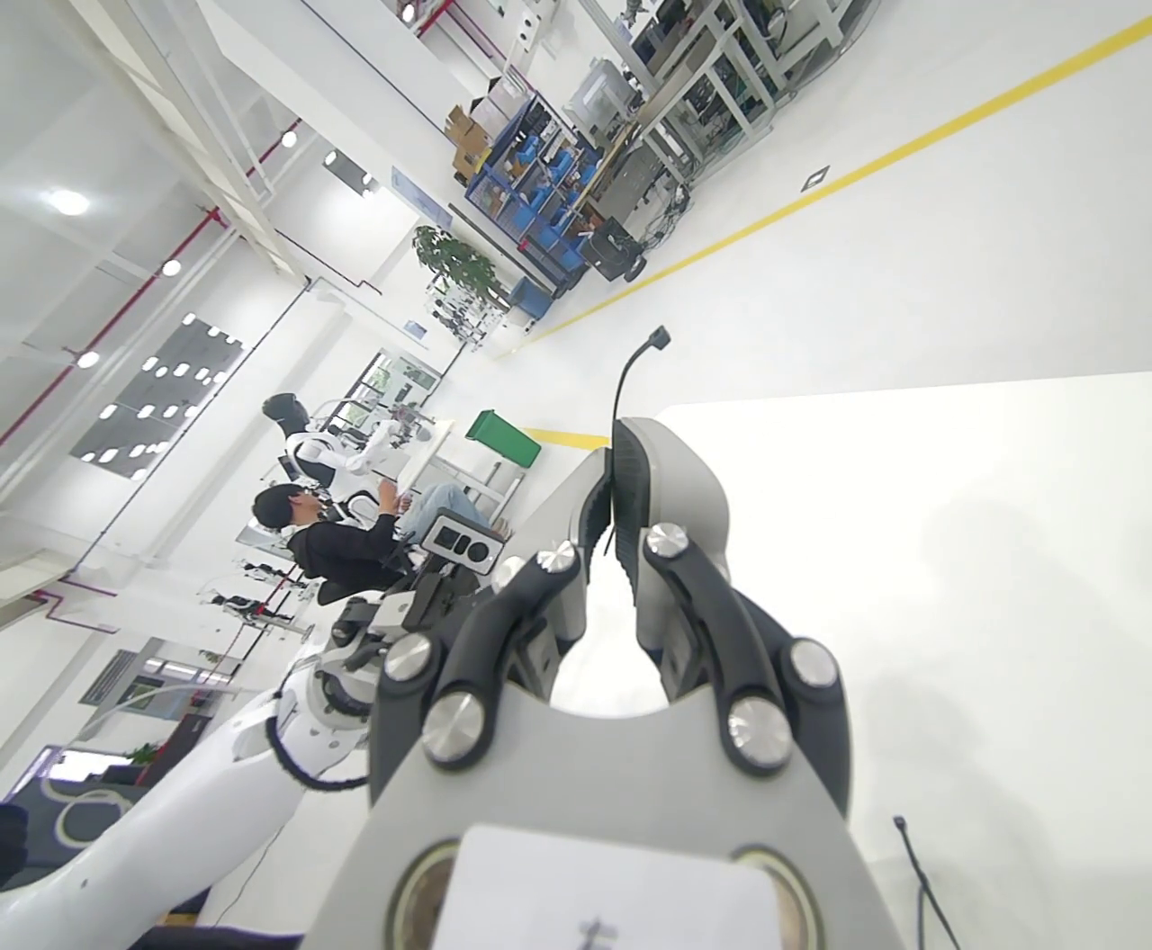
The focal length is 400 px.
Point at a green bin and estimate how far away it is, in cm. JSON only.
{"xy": [490, 430], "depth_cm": 262.5}
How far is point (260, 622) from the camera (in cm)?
496.6
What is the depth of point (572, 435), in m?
2.593
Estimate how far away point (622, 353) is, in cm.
275.9
